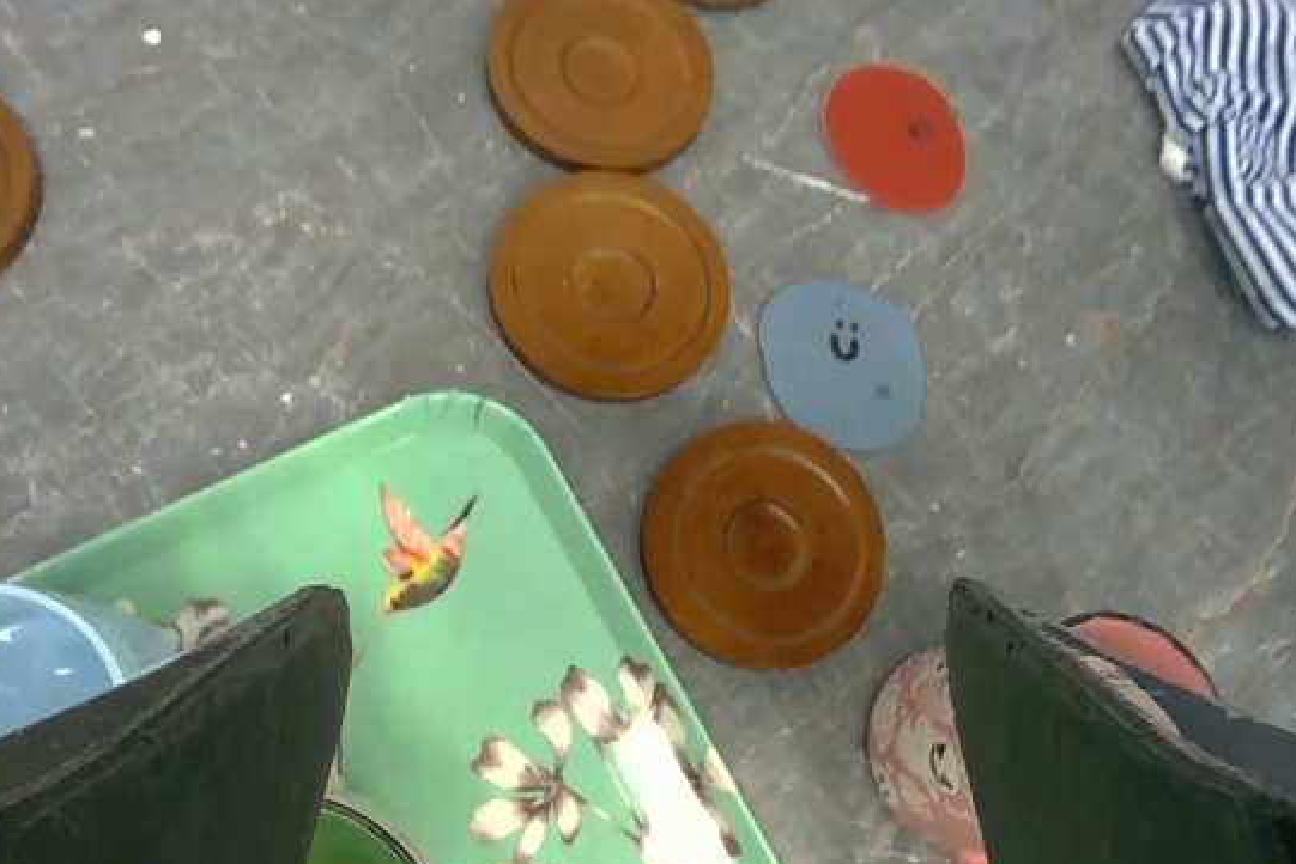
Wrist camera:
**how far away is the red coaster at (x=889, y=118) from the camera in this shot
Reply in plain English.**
Close to 53.3 cm.

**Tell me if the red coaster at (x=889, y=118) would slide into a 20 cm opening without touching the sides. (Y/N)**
Y

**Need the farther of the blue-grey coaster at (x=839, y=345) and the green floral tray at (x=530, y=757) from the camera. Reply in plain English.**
The blue-grey coaster is further away.

